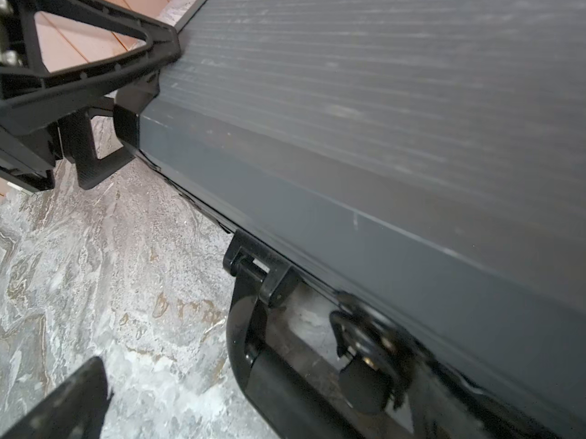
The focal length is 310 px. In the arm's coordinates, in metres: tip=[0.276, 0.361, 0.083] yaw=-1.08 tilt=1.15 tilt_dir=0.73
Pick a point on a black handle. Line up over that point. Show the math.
Black handle: at (289, 394)
Where the gripper would land: (313, 392)
Offset right in the picture ≈ -0.010 m
Offset up in the picture ≈ -0.002 m
Picture right, in the arm's axes = (cos(yaw), sin(yaw)) = (cos(-1.08), sin(-1.08)) = (0.471, -0.882)
Picture up, in the arm's axes = (-sin(yaw), cos(yaw)) = (0.882, 0.471)
Move = offset right × picture right + offset up × picture up = -0.010 × (0.471, -0.882) + (-0.002) × (0.882, 0.471) = (-0.006, 0.008) m
New position = tip + move = (0.276, 0.361) + (-0.006, 0.008) = (0.270, 0.369) m
Distance to move = √((-0.006)² + 0.008²) = 0.010 m
Lined up already (within 0.02 m)? 0.010 < 0.02, so yes
